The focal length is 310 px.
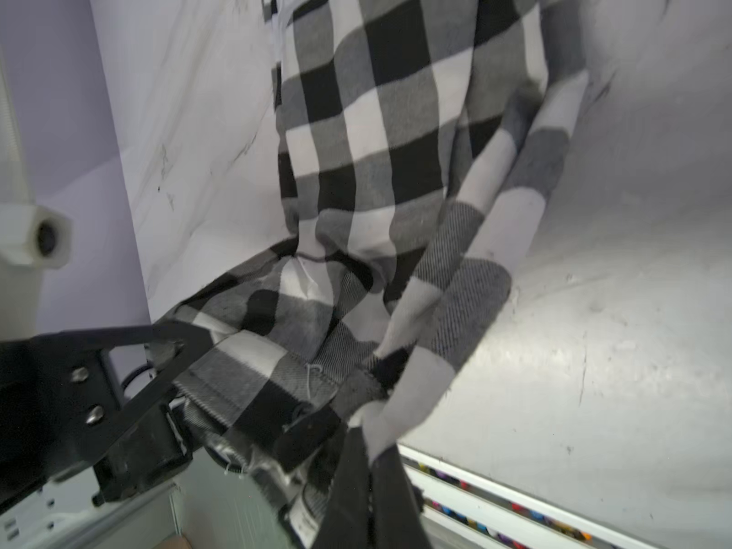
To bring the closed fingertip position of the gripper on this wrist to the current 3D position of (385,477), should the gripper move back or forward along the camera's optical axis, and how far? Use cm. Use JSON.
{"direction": "back", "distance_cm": 2.3}

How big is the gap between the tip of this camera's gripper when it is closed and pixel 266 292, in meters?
0.144

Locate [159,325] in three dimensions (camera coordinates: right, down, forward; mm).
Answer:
(-120, 27, 181)

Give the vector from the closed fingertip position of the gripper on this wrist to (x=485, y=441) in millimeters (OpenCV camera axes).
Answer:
(87, 65, 130)

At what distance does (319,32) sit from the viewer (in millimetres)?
223

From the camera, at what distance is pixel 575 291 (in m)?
0.176

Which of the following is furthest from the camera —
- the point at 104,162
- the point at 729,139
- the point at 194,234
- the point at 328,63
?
the point at 104,162

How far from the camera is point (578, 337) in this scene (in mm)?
179

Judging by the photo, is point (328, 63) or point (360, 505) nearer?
point (360, 505)

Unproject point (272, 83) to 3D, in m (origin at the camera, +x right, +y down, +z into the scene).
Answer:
(-0.088, -0.168, 0.287)

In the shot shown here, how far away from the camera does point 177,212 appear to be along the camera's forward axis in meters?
0.455

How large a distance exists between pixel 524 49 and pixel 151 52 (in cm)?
49.7

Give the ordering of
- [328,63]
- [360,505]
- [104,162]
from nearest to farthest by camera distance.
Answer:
[360,505], [328,63], [104,162]

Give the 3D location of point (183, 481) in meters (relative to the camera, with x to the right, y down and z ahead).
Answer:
(-0.370, 0.391, 0.637)

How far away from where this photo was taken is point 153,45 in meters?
0.416

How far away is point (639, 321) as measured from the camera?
0.530 feet

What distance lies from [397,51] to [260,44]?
0.582 feet

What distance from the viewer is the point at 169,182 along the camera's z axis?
0.454m

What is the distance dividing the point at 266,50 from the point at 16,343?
280mm

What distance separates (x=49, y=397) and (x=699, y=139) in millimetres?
325

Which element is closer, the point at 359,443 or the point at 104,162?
the point at 359,443

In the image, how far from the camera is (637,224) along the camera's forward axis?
15.5 centimetres

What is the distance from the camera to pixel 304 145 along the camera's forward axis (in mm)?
251

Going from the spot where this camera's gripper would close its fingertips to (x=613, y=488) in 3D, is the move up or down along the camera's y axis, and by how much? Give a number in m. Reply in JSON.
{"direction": "down", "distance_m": 0.069}

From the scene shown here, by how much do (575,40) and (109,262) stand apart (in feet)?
2.364

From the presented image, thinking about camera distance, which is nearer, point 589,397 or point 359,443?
point 359,443

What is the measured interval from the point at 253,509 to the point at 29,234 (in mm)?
460
